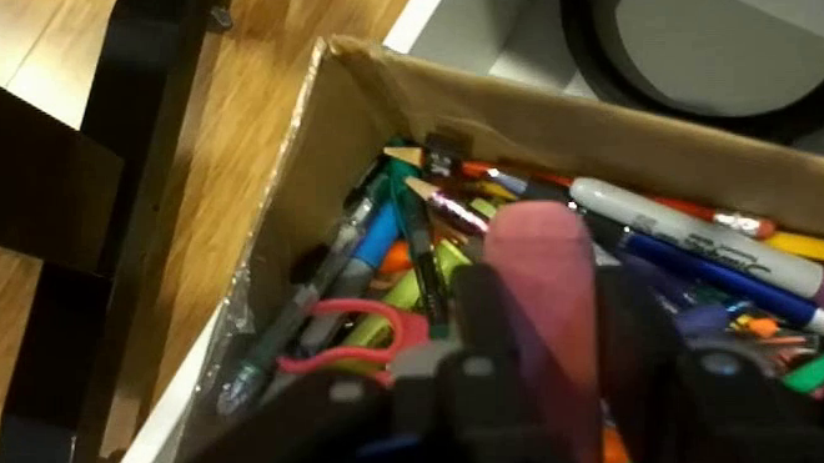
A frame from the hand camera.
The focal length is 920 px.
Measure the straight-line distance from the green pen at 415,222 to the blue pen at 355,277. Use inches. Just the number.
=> 1.2
